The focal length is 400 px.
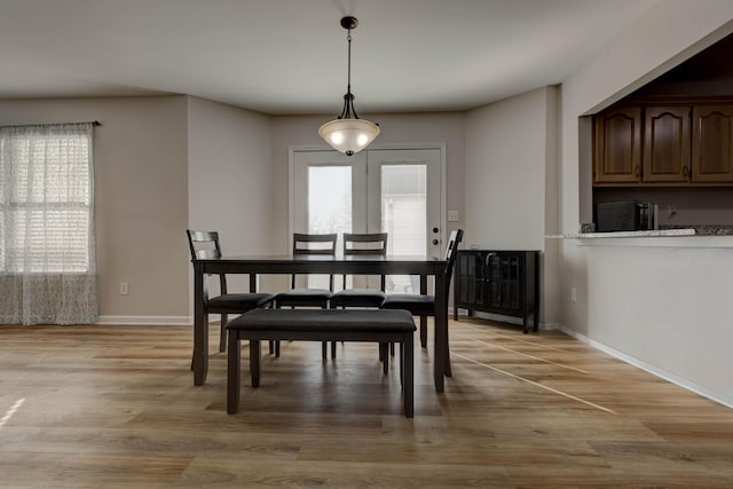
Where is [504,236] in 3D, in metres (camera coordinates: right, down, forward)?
(1.47, -0.09, 4.27)

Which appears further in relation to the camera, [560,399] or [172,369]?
[172,369]

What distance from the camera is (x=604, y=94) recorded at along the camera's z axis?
3094 millimetres

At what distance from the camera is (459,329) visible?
12.7 ft

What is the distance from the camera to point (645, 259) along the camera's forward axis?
269 centimetres

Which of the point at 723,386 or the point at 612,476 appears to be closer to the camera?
the point at 612,476

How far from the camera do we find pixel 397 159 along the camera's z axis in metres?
4.68

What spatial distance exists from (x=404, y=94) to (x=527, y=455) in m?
3.44

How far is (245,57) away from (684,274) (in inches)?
135

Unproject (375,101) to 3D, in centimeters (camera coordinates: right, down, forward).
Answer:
(9, -153, 428)

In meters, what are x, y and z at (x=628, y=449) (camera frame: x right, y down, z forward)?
(1.05, 0.82, 1.61)

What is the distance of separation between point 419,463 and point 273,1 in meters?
2.63

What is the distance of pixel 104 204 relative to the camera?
417 cm

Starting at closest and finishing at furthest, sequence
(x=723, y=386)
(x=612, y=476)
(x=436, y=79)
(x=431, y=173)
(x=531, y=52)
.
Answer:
1. (x=612, y=476)
2. (x=723, y=386)
3. (x=531, y=52)
4. (x=436, y=79)
5. (x=431, y=173)

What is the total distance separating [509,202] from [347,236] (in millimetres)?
1836

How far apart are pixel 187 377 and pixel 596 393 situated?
238cm

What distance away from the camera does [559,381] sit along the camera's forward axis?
2.40m

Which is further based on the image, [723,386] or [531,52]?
[531,52]

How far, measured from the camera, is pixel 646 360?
264 centimetres

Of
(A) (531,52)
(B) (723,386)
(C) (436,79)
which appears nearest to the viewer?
(B) (723,386)

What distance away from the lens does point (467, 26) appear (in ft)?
9.10

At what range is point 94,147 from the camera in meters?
4.16

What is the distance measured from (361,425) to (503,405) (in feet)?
2.46
